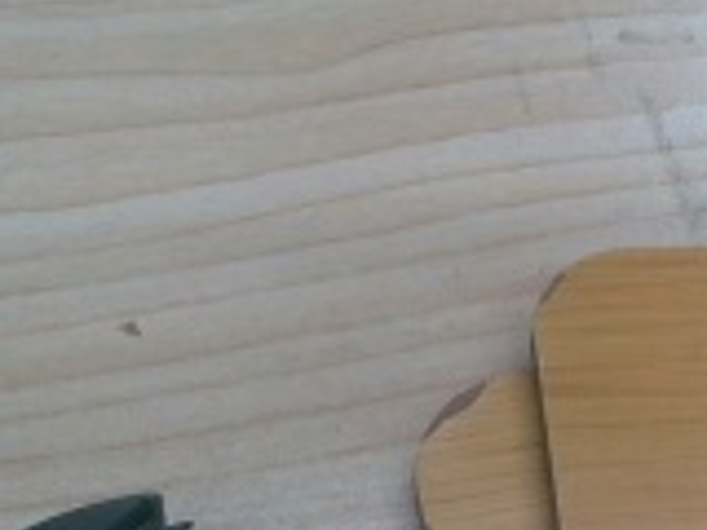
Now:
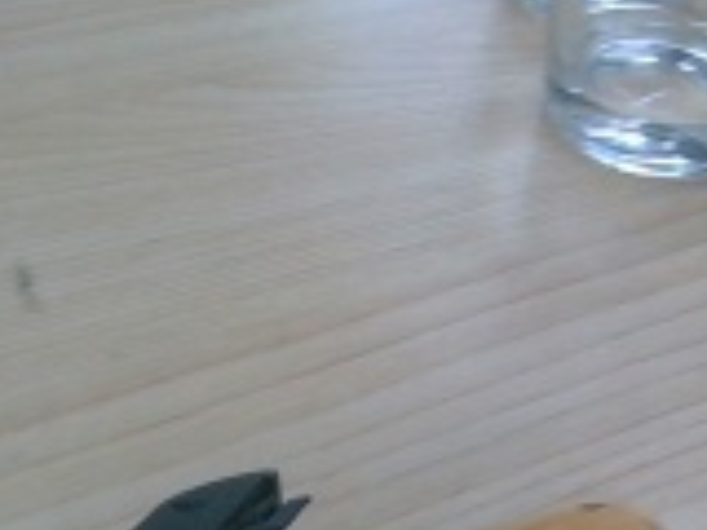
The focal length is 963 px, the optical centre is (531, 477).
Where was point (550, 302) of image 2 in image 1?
out of view
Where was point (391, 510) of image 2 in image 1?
out of view
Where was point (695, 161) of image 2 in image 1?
out of view
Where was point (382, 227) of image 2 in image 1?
out of view
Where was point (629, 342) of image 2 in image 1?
out of view
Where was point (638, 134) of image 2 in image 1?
out of view
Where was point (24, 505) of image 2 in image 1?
out of view
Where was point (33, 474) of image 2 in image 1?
out of view
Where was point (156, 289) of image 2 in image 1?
out of view
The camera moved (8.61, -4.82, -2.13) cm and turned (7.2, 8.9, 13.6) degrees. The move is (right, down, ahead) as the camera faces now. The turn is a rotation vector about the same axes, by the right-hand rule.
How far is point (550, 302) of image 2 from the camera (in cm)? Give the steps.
Same point in image 1: out of view, so can't triangulate
Depth ≈ 22.4 cm
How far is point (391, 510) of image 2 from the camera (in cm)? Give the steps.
Same point in image 1: out of view, so can't triangulate
Depth ≈ 18.5 cm
